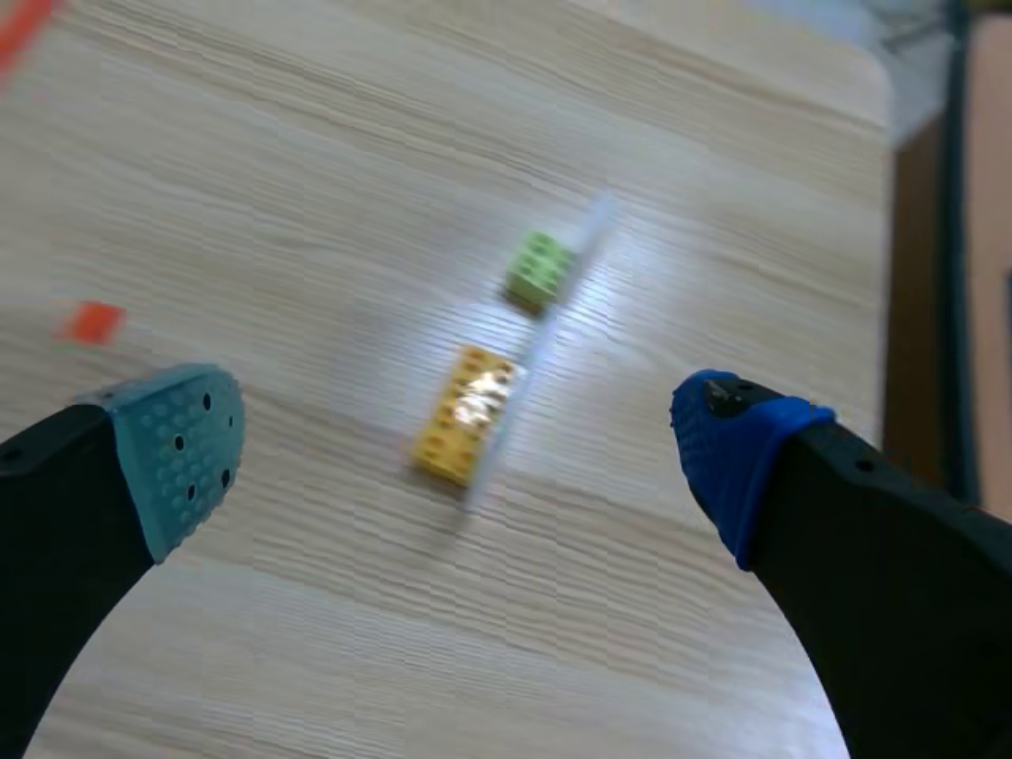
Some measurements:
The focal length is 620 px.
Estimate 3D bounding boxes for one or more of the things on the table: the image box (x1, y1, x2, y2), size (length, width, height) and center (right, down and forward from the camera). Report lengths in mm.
- green toy brick: [506, 232, 572, 310], [34, 29, 20], [18, -62, 355] mm

